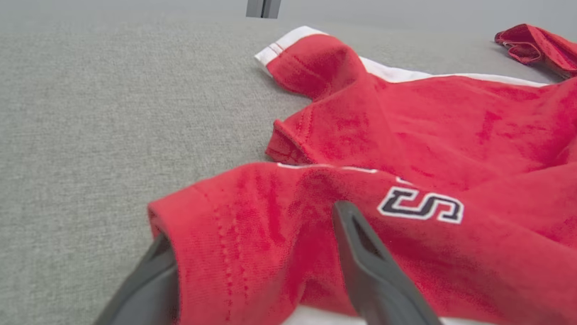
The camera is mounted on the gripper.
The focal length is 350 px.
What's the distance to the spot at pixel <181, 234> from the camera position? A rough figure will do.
0.09m
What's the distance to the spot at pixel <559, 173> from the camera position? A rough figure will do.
0.19m
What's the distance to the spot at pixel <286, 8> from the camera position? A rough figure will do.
0.67m
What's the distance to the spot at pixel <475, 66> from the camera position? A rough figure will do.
0.37m
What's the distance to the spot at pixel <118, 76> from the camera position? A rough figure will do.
0.22m
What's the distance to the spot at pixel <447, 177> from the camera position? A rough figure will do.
0.20m
